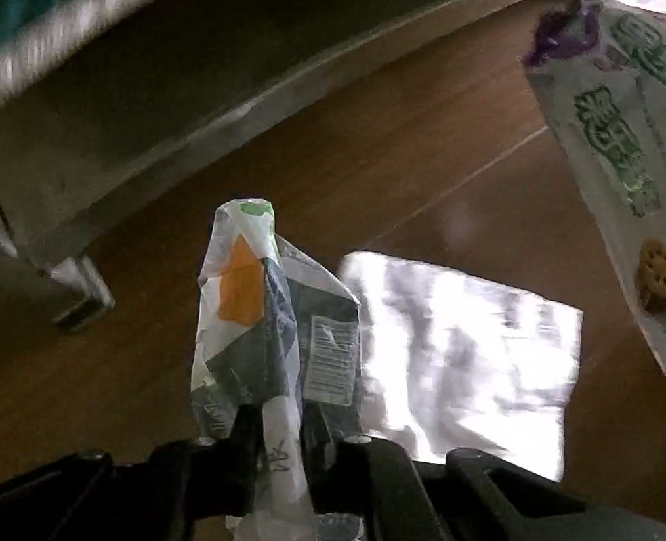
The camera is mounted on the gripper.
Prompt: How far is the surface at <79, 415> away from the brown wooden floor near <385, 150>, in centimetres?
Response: 24.2 cm

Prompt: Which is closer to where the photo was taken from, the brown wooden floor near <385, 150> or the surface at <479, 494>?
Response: The surface at <479, 494>

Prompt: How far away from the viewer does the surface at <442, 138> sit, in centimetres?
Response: 32.2 cm

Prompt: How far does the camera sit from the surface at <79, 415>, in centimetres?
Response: 24.4 cm

